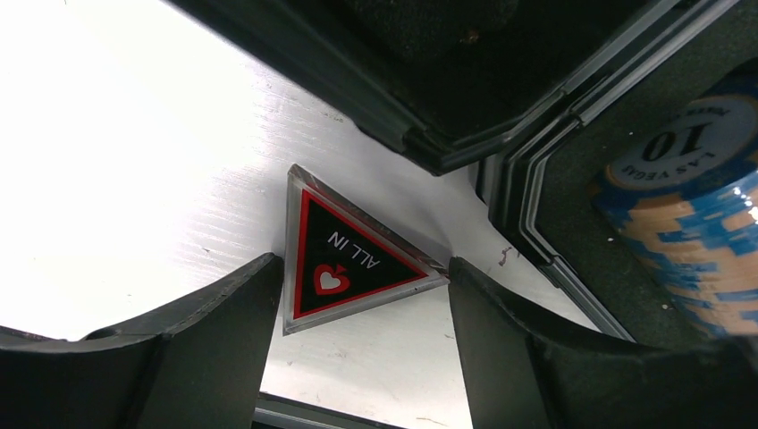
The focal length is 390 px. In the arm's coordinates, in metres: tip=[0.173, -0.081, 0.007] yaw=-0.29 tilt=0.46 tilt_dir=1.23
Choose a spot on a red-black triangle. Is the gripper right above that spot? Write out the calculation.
Red-black triangle: pixel (351, 268)
Where the gripper would land: (363, 263)
Error right in the image ~ -0.005 m
Error up in the image ~ 0.000 m
Image right, in the arm's axes = (cos(yaw), sin(yaw)) = (cos(-0.29), sin(-0.29)) = (0.958, -0.286)
Image up, in the arm's axes = (-sin(yaw), cos(yaw)) = (0.286, 0.958)
Move = error right * image right + error up * image up = -0.005 * (0.958, -0.286) + 0.000 * (0.286, 0.958) = (-0.005, 0.001) m
Goal = tip + move = (0.173, -0.081) + (-0.005, 0.001) = (0.168, -0.080) m
Length of the move = sqrt((-0.005)**2 + 0.001**2) = 0.005 m
Lined up (within 0.02 m)? 0.005 < 0.02, so yes
